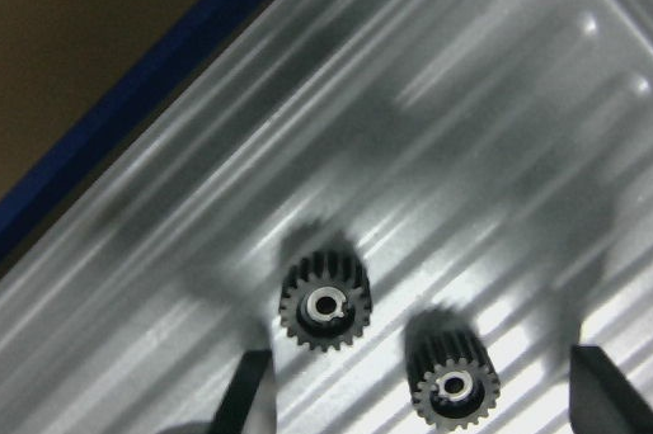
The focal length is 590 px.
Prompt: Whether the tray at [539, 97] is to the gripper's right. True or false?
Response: true

